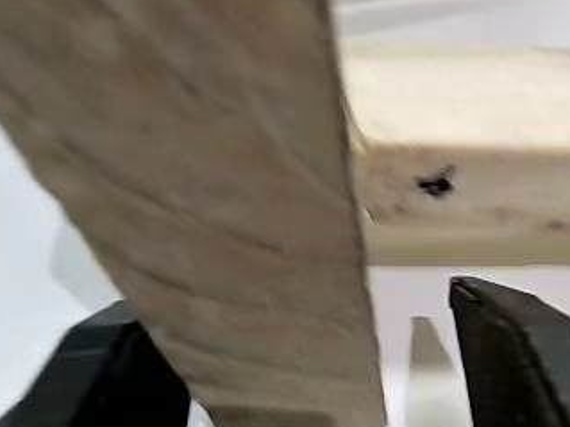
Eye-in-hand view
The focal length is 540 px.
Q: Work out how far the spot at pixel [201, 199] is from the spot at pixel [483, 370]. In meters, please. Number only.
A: 0.055
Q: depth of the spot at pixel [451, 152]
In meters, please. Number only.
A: 0.101
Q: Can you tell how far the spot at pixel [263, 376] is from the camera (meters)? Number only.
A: 0.073
